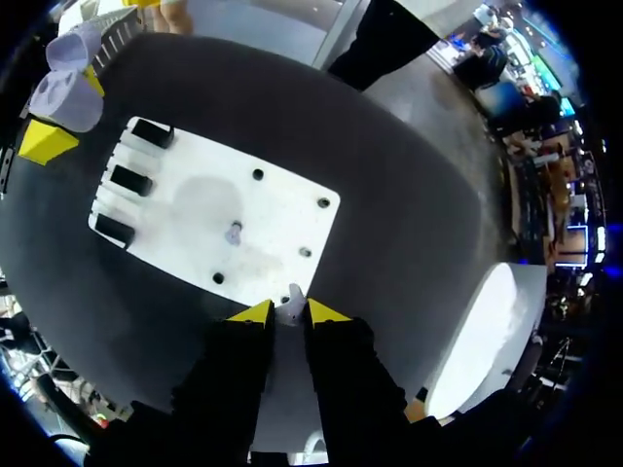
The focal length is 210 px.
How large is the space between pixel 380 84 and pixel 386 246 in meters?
1.385

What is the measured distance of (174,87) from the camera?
0.638ft

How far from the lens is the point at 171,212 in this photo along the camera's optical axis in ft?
0.644

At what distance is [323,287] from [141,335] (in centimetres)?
25.4

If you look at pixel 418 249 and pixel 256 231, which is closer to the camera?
pixel 256 231

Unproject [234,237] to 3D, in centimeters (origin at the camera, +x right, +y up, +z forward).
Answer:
(-6.1, -0.9, 18.7)

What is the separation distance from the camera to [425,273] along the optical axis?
28.6 centimetres

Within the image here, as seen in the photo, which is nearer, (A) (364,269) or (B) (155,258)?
(B) (155,258)

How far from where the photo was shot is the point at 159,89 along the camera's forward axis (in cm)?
18.8

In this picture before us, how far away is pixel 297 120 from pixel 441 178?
27.0cm

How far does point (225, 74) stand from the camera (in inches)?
8.36

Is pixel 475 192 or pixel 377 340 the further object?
pixel 475 192

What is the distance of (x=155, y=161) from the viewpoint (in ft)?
0.619

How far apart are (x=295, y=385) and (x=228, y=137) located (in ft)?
1.124

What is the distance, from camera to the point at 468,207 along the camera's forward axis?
32.1cm

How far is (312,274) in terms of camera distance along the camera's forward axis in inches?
9.20

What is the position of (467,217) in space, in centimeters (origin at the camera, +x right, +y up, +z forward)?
(34.6, 2.2, 32.0)

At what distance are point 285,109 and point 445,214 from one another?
312 mm

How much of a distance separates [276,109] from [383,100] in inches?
48.63

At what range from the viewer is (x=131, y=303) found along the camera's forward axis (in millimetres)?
183

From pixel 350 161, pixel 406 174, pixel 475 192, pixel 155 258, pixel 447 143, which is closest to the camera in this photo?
pixel 155 258

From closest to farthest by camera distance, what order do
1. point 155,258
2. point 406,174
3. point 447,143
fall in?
point 155,258 → point 406,174 → point 447,143

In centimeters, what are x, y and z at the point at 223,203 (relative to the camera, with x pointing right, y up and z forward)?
(-8.1, 2.6, 21.0)
